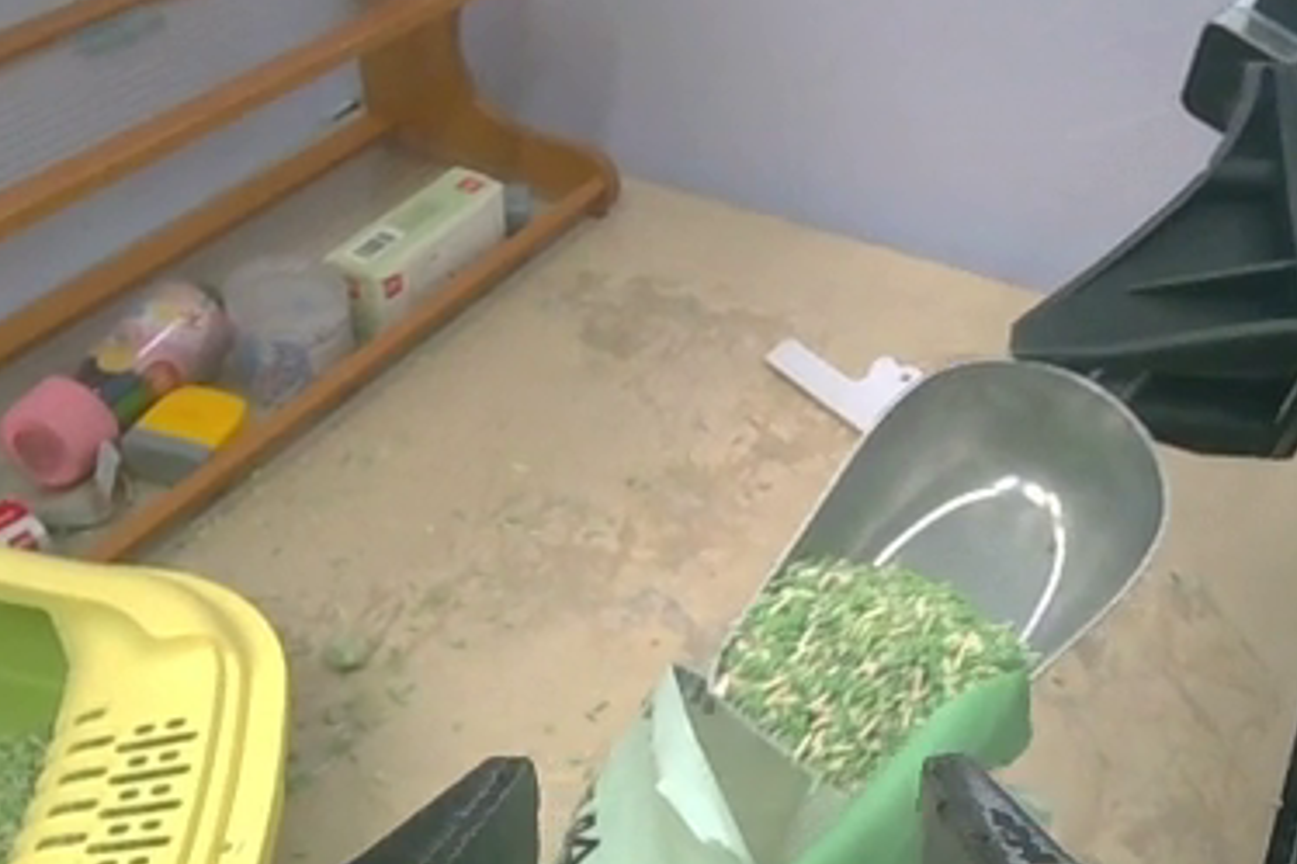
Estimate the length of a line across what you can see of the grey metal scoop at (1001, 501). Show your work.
Physical span ≈ 8.1 cm
Opposite edges: (858, 451), (1149, 553)
Span in pixels = √((1149 - 858)² + (553 - 451)²) = 308 px
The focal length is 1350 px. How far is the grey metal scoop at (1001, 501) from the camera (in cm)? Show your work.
Distance from the camera = focal length · physical span / span in pixels = 1350 · 8.1 / 308 = 35.5 cm
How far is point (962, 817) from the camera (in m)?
0.122
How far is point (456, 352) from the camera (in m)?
0.740
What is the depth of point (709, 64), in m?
0.864
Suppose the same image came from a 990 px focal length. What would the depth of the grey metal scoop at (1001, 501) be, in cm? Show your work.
Distance from the camera = focal length · physical span / span in pixels = 990 · 8.1 / 308 = 26.0 cm
